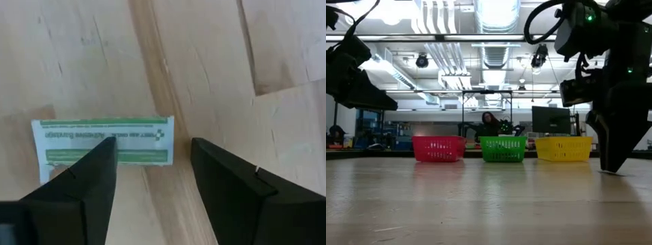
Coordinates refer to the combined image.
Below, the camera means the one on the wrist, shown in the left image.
the single pale green-striped strip packet seen at column 143, row 144 side-to-side offset - 0.8 cm to the left
